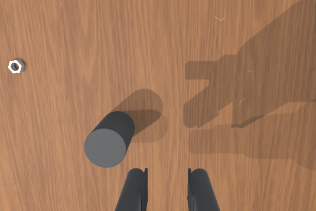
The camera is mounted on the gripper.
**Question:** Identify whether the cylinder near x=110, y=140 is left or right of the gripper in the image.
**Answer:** Left, that's it.

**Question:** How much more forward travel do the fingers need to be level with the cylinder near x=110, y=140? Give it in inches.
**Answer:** The cylinder near x=110, y=140 is 0.8 in ahead.

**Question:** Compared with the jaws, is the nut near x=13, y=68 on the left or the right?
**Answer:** Easy: left.

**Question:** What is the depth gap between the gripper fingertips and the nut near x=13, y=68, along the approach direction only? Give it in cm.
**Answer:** Estimated 6.7 cm.

